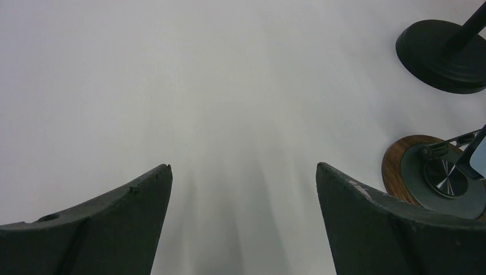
- the round black stand @ <441, 47> depth along approach from the gripper tips: 18.1cm
- the round black stand @ <441, 47> lateral offset from the gripper axis: right by 22.9cm
